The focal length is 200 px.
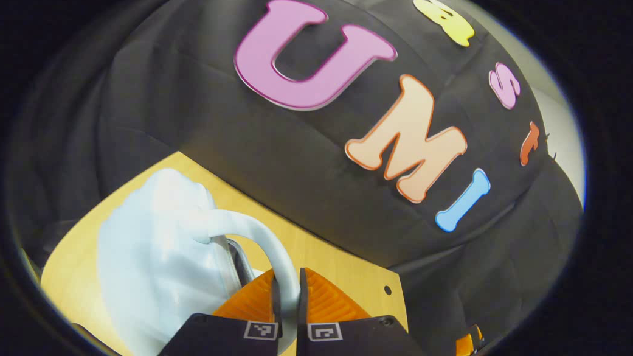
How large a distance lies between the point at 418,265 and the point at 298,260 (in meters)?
0.603

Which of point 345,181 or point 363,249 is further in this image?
point 363,249

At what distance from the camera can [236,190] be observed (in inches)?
22.62

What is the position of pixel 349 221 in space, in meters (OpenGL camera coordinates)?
(0.109, -0.156, -0.599)

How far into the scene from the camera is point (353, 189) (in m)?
0.534

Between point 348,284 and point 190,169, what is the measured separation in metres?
0.647

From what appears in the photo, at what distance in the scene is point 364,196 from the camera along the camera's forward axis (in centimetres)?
54.3

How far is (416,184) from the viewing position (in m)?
0.519

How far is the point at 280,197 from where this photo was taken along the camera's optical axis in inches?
22.36

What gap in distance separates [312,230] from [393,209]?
0.277 metres

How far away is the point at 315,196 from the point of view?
0.556 m

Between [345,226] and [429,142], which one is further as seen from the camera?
[345,226]

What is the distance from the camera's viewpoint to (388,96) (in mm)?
396

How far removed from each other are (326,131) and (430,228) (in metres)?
0.540

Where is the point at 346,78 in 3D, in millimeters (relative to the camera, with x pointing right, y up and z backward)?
(72, 249, -377)

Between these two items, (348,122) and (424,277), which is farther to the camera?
(424,277)

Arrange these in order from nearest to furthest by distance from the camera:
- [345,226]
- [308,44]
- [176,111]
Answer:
[308,44], [176,111], [345,226]

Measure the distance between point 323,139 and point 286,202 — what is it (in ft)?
0.812

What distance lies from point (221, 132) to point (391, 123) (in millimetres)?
438

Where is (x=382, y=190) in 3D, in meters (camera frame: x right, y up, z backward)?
(0.187, -0.037, -0.530)

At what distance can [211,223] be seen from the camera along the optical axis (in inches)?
5.01

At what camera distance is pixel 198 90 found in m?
0.398

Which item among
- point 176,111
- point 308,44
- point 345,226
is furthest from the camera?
point 345,226
